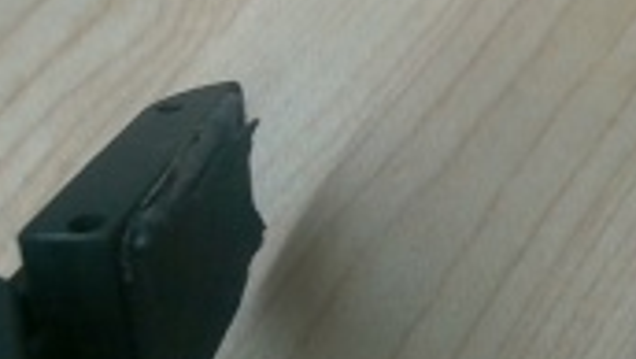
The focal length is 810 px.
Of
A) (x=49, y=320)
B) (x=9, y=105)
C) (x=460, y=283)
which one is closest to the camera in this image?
(x=49, y=320)

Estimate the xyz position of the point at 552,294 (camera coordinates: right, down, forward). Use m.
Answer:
(0.031, 0.015, 0.103)

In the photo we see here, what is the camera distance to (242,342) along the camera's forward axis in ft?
0.36

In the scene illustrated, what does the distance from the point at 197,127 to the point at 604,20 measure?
0.06 meters

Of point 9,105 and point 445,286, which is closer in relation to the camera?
point 445,286

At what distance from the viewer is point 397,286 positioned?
108 millimetres

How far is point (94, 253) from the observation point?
2.75 inches

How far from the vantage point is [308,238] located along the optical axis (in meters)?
0.11

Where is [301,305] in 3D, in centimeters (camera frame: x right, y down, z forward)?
(-0.2, 1.7, 11.0)

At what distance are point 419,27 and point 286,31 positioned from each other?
0.02 metres

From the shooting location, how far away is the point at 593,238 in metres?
0.10

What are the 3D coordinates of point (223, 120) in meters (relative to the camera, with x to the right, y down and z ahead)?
(-0.010, -0.007, 0.092)

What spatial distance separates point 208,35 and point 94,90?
19 mm

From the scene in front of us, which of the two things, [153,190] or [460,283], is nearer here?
[153,190]

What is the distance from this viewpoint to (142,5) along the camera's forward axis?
129mm

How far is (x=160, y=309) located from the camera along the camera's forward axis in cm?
7.5

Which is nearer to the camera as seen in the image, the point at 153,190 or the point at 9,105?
the point at 153,190

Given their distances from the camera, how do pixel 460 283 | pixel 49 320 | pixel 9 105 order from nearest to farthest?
1. pixel 49 320
2. pixel 460 283
3. pixel 9 105

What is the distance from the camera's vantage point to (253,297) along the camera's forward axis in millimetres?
112

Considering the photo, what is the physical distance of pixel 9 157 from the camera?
0.13 meters

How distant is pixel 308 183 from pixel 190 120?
2.8 centimetres

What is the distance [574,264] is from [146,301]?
0.06 m

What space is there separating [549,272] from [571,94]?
0.084ft
